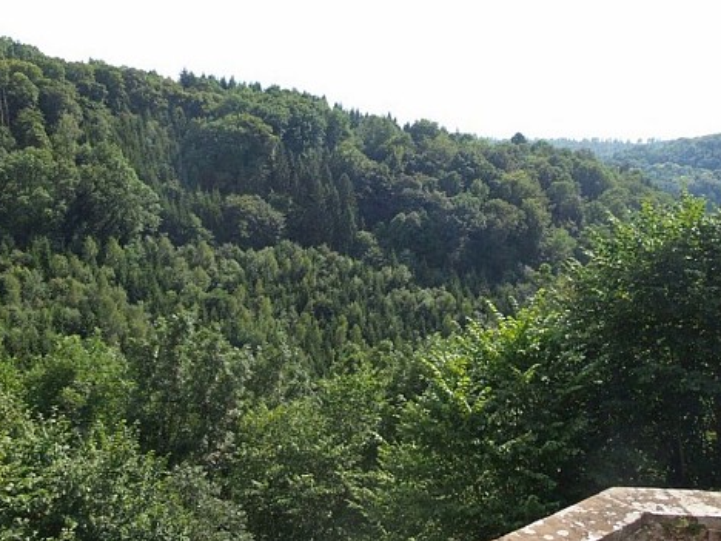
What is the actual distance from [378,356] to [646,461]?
3452 cm

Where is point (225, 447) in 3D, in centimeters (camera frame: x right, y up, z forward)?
(-550, -720, 2454)

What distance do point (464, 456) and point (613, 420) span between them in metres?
2.53

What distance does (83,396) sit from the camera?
23.5 metres

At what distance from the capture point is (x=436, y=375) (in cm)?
1069

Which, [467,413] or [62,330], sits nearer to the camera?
[467,413]

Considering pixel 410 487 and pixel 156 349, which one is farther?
pixel 156 349

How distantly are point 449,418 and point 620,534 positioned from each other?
18.8ft

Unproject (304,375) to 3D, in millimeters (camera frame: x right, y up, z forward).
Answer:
(-3597, -6678, 38268)

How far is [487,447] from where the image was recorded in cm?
947

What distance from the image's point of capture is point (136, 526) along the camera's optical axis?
1205cm

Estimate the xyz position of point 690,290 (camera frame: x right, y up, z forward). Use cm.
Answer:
(516, -31, 925)

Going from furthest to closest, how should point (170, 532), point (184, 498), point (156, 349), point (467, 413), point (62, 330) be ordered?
point (62, 330), point (156, 349), point (184, 498), point (170, 532), point (467, 413)

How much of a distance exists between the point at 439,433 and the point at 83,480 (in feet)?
23.7

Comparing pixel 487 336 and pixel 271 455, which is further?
pixel 271 455

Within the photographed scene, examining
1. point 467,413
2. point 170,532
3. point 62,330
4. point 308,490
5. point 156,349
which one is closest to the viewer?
point 467,413

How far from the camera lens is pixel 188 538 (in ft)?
43.7

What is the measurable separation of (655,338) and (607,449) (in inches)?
79.6

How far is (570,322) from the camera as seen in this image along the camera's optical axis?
10484 millimetres

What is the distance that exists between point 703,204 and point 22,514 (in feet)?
44.8

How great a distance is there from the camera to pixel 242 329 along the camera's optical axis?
72.3 metres

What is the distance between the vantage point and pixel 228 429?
82.5 ft

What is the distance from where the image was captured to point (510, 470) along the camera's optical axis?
917cm
